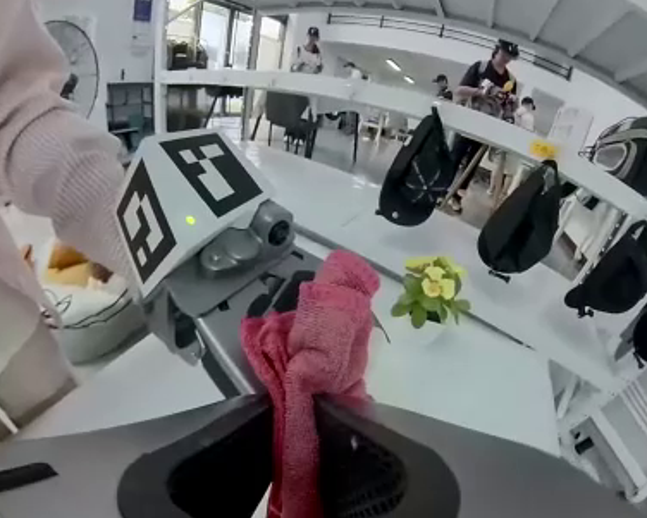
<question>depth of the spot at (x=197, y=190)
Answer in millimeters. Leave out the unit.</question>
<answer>116</answer>
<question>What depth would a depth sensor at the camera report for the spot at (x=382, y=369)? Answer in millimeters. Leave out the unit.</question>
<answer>376</answer>
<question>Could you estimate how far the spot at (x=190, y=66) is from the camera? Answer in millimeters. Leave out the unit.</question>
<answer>2923</answer>
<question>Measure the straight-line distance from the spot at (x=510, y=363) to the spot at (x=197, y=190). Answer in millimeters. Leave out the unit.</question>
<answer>594</answer>
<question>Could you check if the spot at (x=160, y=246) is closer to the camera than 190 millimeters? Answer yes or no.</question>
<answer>yes</answer>
